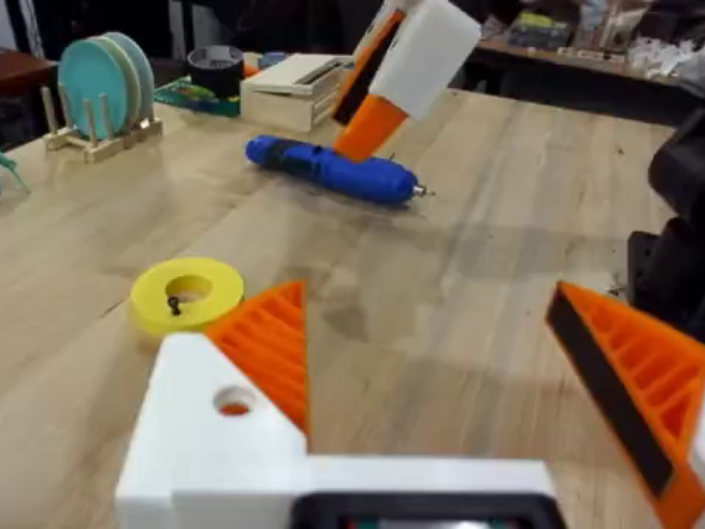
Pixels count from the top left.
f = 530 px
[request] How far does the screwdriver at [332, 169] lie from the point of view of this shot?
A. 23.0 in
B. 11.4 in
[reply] A
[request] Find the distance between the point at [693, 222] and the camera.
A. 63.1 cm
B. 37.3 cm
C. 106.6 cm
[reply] B
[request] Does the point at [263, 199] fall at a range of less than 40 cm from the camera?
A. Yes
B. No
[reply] B
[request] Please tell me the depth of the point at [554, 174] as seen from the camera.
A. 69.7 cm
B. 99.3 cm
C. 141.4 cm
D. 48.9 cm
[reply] A
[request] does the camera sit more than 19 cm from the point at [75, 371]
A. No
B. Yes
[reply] B
